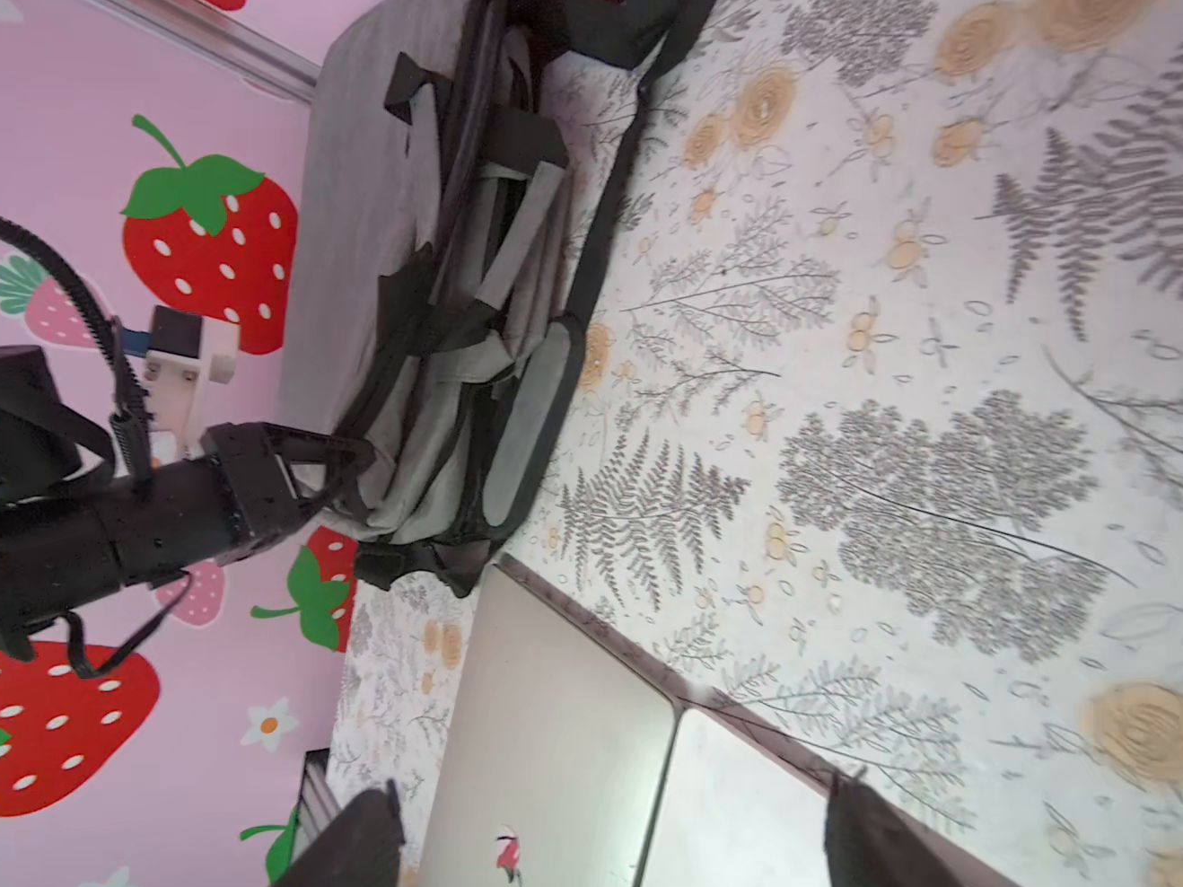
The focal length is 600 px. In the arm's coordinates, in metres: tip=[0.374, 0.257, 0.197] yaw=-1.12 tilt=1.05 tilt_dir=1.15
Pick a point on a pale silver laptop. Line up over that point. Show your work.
Pale silver laptop: pixel (562, 728)
Where the gripper would land: (612, 829)
Offset right in the image ≈ -0.239 m
Offset up in the image ≈ -0.014 m, ignoring height (the point only appears above the landing spot because of the viewpoint)
Image right, in the arm's axes = (cos(yaw), sin(yaw)) = (cos(-1.12), sin(-1.12)) = (0.436, -0.900)
Image up, in the arm's axes = (-sin(yaw), cos(yaw)) = (0.900, 0.436)
Move = offset right · image right + offset up · image up = -0.239 · (0.436, -0.900) + (-0.014) · (0.900, 0.436) = (-0.117, 0.209) m
Goal = tip + move = (0.374, 0.257) + (-0.117, 0.209) = (0.257, 0.466) m
Distance to move = √((-0.117)² + 0.209²) = 0.240 m
Lined up before the move (within 0.02 m)? 0.240 ≥ 0.02, so no
